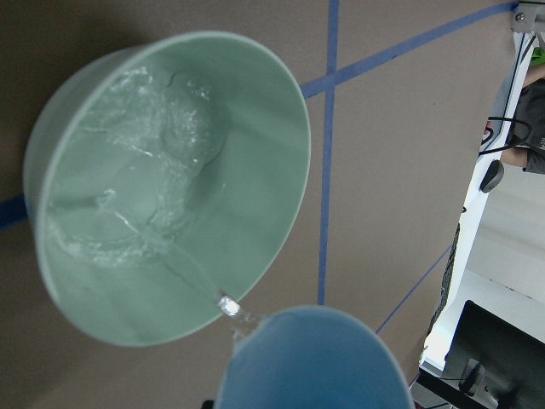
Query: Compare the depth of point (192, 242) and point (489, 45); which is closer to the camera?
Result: Point (192, 242) is closest.
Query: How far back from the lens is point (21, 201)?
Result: Depth: 14.2 cm.
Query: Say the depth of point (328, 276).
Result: It's about 36.0 cm away.
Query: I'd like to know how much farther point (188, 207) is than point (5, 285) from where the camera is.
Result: It's 4.7 cm deeper.
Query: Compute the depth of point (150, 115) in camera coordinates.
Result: It's 16.3 cm away.
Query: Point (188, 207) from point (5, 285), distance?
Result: They're about 8.1 cm apart.
